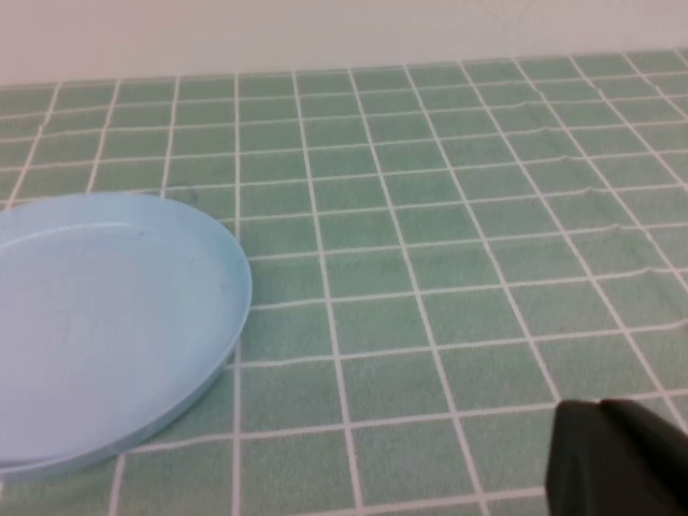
does the camera sit more than 30 centimeters from point (70, 144)
Reply YES or NO.
=> YES
I'd like the distance from the camera to point (217, 456).
=> 27.8 centimeters
Calculate the distance from point (217, 456) to point (70, 144).
=> 29.6 centimeters
What's the camera's distance to point (469, 266)?
=> 37.2 centimeters
Say which is more distant from the camera: point (297, 99) or point (432, 292).
=> point (297, 99)
